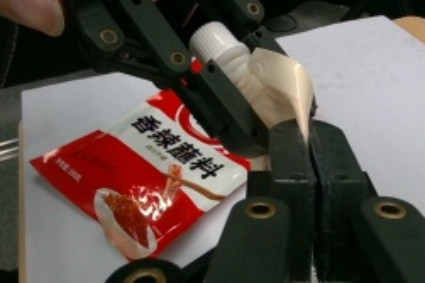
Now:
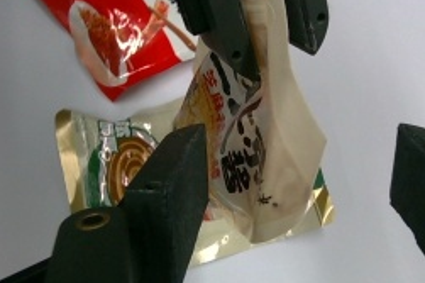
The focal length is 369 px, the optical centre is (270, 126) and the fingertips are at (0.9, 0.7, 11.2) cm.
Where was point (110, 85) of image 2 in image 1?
[141, 257]
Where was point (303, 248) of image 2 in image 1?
out of view
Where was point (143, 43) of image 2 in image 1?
[164, 206]
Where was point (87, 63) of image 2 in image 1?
[116, 243]
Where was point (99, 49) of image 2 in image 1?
[125, 226]
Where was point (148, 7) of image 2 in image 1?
[163, 174]
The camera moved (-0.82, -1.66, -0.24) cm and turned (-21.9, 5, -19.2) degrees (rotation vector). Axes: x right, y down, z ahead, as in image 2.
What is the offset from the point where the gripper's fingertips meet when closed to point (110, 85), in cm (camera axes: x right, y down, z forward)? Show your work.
Match in image 1: (141, 257)
Lens distortion: small
Without the rotation = (141, 257) rotated by (21.9, -5, 19.2) degrees = (96, 61)
Shift in y = 61 - 85 = -24 px
Pixels from centre = 61 - 126 = -65 px
Depth = (focal length * move down - pixels from centre * move ahead) / shift = (369 * (-1.66) - (-65) * (-0.24)) / (-24) = (-612.54 - 15.6) / (-24) = -628.14 / (-24) = 26.2 cm
Right of the camera = (x - centre x) * depth / focal length = (110 - 270) * 26.2 / 369 = -11.4 cm
Down from the camera = (y - centre y) * depth / focal length = (85 - 126) * 26.2 / 369 = -2.9 cm
Offset = (right, down, depth) - fingertips = (-11.4, -2.9, 26.2) - (0.9, 0.7, 11.2) = (-12.3, -3.6, 15.0) cm
Between the fingers? no
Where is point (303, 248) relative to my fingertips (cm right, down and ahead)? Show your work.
Match in image 1: out of view, so can't triangulate
Depth ≈ 27.6 cm
Right of the camera = (x - centre x) * depth / focal length = (303 - 270) * 27.6 / 369 = 2.5 cm
Down from the camera = (y - centre y) * depth / focal length = (248 - 126) * 27.6 / 369 = 9.1 cm
Offset = (right, down, depth) - fingertips = (2.5, 9.1, 27.6) - (0.9, 0.7, 11.2) = (1.6, 8.4, 16.4) cm
Between the fingers? no
